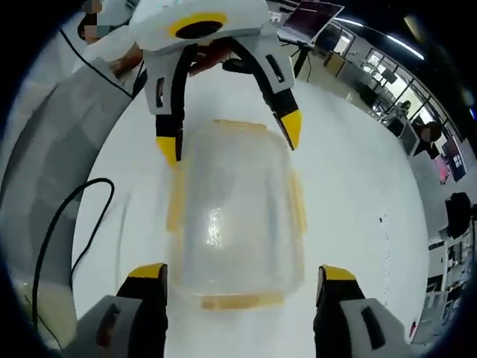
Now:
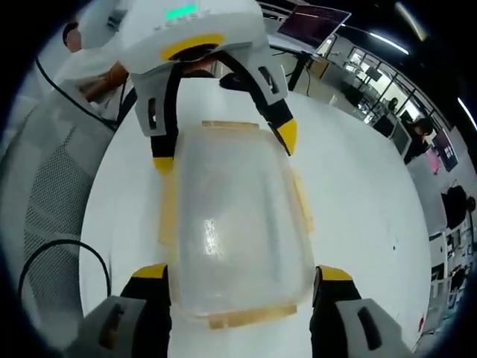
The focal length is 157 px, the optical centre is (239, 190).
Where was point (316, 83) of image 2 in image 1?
[332, 80]
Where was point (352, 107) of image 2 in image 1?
[367, 107]
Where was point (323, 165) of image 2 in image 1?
[303, 129]
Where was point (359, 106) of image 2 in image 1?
[373, 107]
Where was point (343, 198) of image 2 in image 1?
[321, 157]
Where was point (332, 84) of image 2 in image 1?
[347, 83]
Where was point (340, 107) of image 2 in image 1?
[354, 105]
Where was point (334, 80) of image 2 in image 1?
[350, 79]
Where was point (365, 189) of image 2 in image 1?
[349, 158]
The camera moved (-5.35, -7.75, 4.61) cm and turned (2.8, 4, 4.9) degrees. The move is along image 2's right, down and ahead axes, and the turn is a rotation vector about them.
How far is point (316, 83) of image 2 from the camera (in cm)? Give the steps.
In image 1: (332, 80)
Lens distortion: too large to triangulate
Depth ≈ 262.2 cm
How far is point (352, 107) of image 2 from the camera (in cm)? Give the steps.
In image 1: (367, 107)
Lens distortion: too large to triangulate
Depth ≈ 256.8 cm
